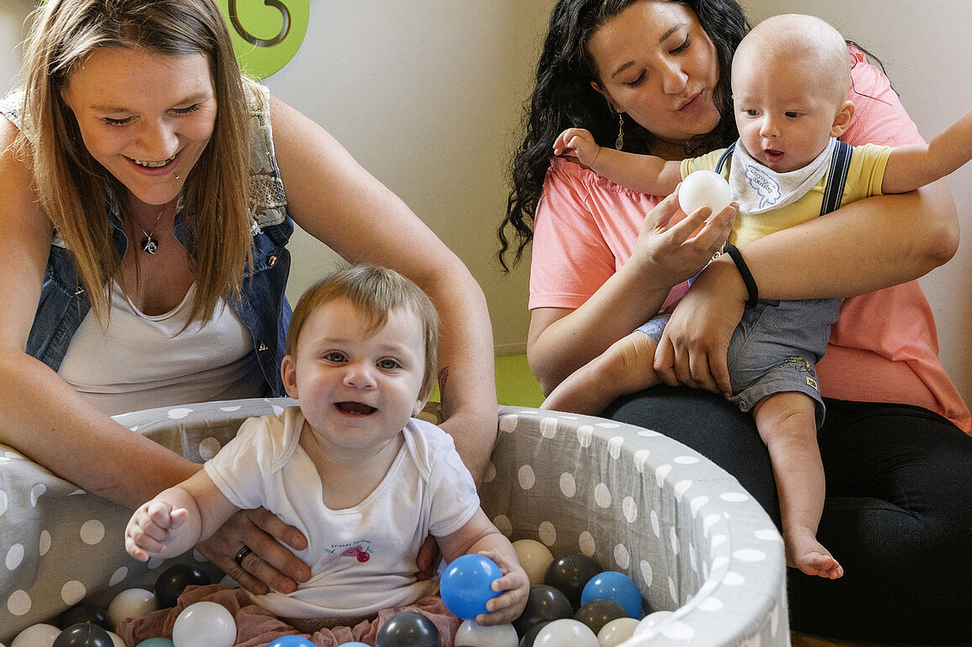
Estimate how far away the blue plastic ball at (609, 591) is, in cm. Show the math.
Edges: (584, 585), (642, 602)
Real size ≈ 7.0 cm
Size in the image = √((642 − 584)² + (602 − 585)²) = 60 px
Focal length ≈ 1280 px
Depth = focal length × real size / size in the image = 1280 × 7.0 / 60 = 149.3 cm
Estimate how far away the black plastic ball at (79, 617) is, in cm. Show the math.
Edges: (52, 622), (113, 622)
Real size ≈ 7.5 cm
Size in the image = 113 − 52 = 61 px
Depth = focal length × real size / size in the image = 1280 × 7.5 / 61 = 157.4 cm
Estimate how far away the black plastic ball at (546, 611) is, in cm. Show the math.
Edges: (512, 623), (568, 600)
Real size ≈ 7.1 cm
Size in the image = √((568 − 512)² + (623 − 600)²) = 61 px
Depth = focal length × real size / size in the image = 1280 × 7.1 / 61 = 149.0 cm
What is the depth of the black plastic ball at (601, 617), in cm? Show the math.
Edges: (574, 618), (630, 614)
Real size ≈ 6.2 cm
Size in the image = √((630 − 574)² + (618 − 614)²) = 56 px
Depth = focal length × real size / size in the image = 1280 × 6.2 / 56 = 141.7 cm
